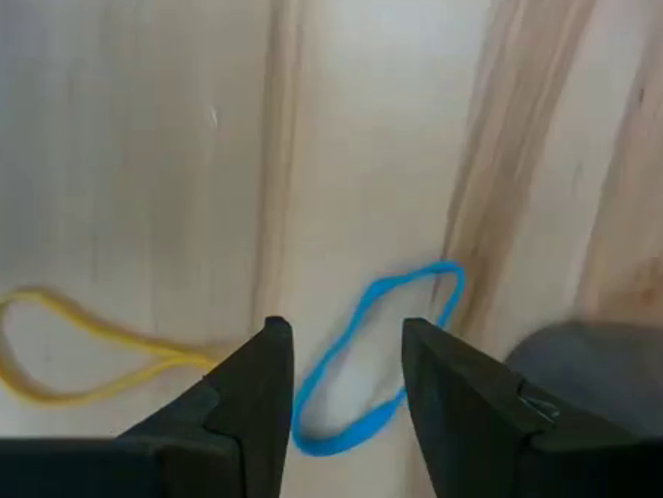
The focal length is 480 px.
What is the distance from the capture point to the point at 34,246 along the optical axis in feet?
0.450

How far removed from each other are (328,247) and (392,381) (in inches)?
1.99

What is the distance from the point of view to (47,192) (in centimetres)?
13.3

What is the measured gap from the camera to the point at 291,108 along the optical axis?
0.131m

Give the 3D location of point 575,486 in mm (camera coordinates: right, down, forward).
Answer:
(25, 24, 50)

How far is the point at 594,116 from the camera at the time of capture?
0.137m

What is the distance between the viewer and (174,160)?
0.133 metres

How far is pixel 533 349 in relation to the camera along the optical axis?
0.152 m

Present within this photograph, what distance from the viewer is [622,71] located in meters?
0.134

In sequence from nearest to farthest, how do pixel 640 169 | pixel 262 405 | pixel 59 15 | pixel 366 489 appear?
pixel 262 405
pixel 59 15
pixel 640 169
pixel 366 489

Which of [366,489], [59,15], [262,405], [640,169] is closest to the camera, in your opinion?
[262,405]

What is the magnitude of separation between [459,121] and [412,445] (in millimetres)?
108

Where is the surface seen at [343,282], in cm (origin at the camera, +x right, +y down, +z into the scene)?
(0.3, 1.0, 14.7)

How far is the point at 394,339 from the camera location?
0.153 m

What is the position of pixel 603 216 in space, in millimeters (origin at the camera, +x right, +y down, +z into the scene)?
(81, -10, 146)

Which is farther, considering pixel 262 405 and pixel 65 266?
pixel 65 266

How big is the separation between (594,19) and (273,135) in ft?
0.296

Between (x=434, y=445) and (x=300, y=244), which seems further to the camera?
(x=300, y=244)

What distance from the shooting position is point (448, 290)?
0.491ft

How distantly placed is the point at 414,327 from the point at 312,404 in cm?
7.0

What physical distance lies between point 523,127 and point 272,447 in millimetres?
109

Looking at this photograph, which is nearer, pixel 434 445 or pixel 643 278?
pixel 434 445

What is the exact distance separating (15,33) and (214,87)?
0.176ft
